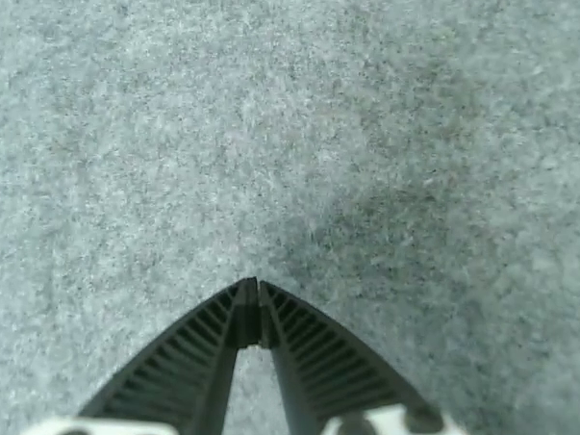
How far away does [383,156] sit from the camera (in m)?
0.173

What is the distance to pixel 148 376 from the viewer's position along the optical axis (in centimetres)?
8.9

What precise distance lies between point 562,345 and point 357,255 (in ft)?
0.253

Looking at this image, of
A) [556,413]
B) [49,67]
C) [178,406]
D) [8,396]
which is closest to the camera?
[178,406]

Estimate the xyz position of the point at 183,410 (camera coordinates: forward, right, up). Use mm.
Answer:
(80, -20, -36)

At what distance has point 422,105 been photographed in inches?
6.87

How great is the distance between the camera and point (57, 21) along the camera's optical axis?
19.9 cm

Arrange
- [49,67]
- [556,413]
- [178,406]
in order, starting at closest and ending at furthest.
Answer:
[178,406]
[556,413]
[49,67]

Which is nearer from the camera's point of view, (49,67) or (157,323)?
(157,323)

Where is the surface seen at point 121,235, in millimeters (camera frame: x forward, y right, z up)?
(178, -69, -7)

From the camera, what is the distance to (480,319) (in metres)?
0.159

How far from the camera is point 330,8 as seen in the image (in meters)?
0.186

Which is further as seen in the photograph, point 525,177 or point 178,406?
point 525,177

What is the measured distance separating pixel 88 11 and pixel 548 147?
0.205 m

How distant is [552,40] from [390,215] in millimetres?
95

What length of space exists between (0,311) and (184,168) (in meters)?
0.096

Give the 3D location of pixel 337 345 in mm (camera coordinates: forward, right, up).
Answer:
(99, 11, -29)

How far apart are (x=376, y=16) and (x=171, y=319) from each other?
5.90 inches

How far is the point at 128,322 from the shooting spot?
0.172m

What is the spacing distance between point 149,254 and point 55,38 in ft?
0.367

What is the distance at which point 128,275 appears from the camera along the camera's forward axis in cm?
17.5

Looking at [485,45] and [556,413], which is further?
[485,45]

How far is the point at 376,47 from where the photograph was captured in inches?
7.11
